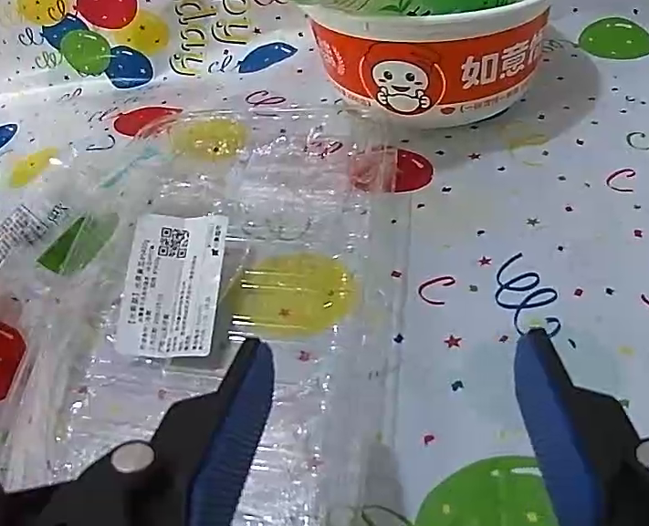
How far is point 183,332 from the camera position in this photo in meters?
0.204

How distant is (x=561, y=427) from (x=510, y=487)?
0.081 meters

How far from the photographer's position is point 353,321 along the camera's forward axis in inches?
8.14

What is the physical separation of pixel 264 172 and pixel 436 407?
14.6 cm

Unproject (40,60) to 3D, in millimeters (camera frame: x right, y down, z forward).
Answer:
(-255, -170, 428)

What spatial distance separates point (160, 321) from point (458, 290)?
0.114 m

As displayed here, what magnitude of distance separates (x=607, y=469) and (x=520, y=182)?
184mm

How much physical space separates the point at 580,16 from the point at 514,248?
0.205m

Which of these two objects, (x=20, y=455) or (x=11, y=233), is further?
(x=11, y=233)

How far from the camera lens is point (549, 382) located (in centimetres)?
9.6

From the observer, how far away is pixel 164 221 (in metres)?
0.229

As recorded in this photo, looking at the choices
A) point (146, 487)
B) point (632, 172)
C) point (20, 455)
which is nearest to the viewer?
point (146, 487)

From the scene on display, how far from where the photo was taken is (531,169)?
0.797 feet

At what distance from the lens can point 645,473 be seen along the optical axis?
6.9cm

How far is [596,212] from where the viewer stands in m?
0.215

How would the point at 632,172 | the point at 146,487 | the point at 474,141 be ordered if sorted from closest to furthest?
the point at 146,487
the point at 632,172
the point at 474,141

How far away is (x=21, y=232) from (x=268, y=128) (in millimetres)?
149

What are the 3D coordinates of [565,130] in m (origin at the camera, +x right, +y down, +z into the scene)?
(0.119, -0.065, 0.256)

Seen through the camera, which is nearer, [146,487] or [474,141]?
[146,487]

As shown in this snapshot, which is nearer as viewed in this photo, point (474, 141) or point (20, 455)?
point (20, 455)

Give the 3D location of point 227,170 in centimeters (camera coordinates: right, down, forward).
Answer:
(-4.9, -4.5, 27.5)

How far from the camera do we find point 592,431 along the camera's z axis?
0.268 feet

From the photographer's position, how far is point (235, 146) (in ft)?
0.946
